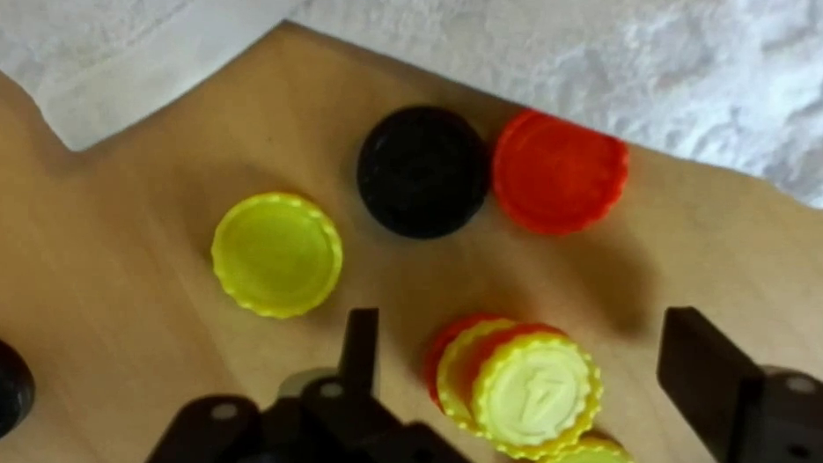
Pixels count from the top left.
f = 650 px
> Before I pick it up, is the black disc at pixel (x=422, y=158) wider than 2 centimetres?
Yep.
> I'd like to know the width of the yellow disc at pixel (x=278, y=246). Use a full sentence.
Measured across, the yellow disc at pixel (x=278, y=246) comes to 3.2 centimetres.
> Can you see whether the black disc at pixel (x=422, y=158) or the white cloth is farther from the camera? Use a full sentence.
Between the black disc at pixel (x=422, y=158) and the white cloth, the more distant from the lens is the black disc.
